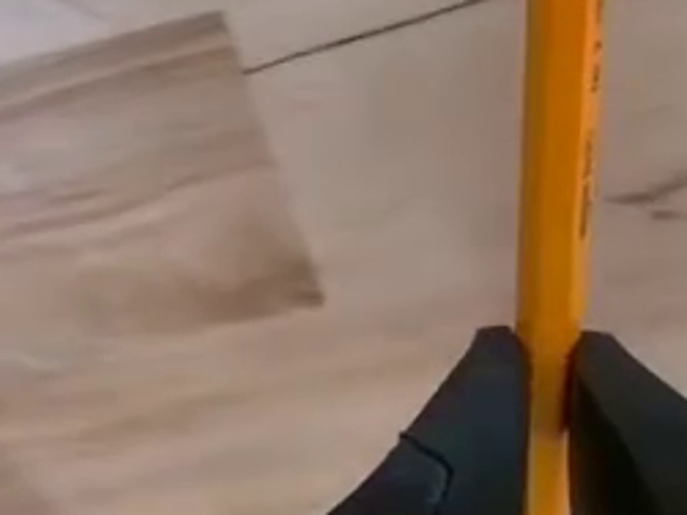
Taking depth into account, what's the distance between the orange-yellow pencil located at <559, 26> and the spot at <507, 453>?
around 4.0 cm
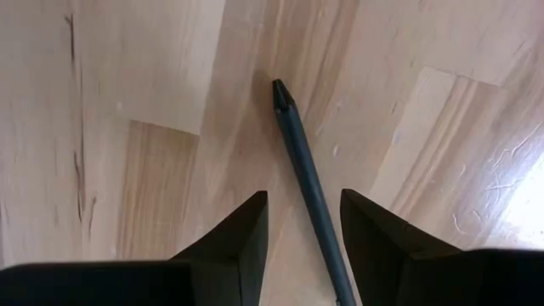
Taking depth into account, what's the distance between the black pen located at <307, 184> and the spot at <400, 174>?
around 4.8 cm
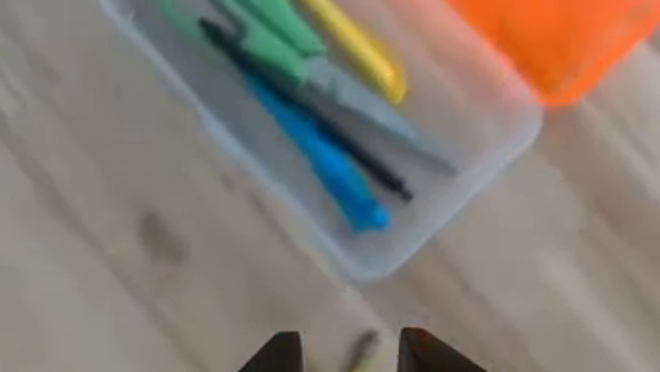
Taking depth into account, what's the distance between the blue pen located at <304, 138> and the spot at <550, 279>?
around 15.6 cm
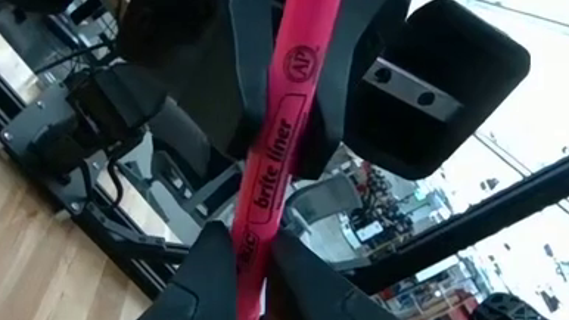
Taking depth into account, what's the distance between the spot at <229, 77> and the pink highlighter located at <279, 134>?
around 2.0 cm
